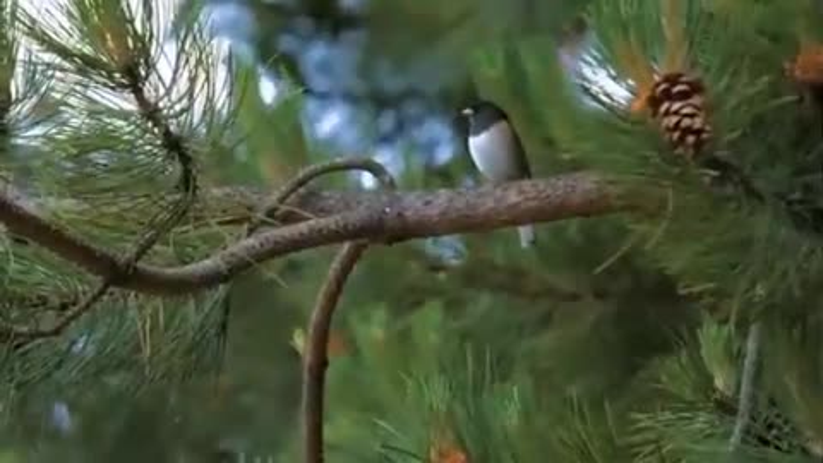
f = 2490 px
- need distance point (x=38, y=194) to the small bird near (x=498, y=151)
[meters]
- 0.61 m
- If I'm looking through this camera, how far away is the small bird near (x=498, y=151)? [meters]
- 2.50 m
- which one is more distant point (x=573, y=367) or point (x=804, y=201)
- Point (x=573, y=367)
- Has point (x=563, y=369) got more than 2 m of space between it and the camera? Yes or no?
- Yes
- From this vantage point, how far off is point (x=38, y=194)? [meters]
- 2.03 m
